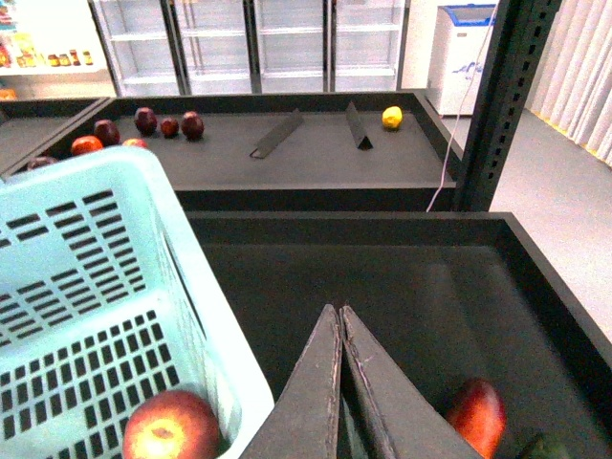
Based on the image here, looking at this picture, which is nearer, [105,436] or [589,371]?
[105,436]

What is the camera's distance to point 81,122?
1231 mm

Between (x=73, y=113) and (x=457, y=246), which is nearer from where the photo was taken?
(x=457, y=246)

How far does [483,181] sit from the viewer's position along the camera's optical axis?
0.739m

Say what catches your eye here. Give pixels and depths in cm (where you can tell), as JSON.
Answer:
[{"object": "basket wall", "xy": [206, 316], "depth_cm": 22.0}, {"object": "dark bin", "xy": [402, 287]}, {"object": "black post", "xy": [492, 96], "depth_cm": 66.9}]

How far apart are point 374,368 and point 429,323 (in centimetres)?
60.2

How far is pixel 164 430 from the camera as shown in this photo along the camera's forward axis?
0.294 metres

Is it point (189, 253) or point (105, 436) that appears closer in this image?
point (189, 253)

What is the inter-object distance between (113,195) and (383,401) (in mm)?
338

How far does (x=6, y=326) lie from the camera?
0.372 m

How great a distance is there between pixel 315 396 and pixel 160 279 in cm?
39.9

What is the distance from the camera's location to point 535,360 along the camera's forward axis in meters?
0.567

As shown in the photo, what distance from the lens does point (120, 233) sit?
0.369 m

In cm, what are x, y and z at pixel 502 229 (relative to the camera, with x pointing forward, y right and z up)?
(75.5, 39.1, 0.8)

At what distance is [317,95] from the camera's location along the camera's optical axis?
143.1 cm

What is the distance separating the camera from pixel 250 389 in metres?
0.196

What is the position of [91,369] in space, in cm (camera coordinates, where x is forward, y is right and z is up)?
(39.0, -22.2, -14.0)

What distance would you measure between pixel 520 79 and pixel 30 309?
0.747 m
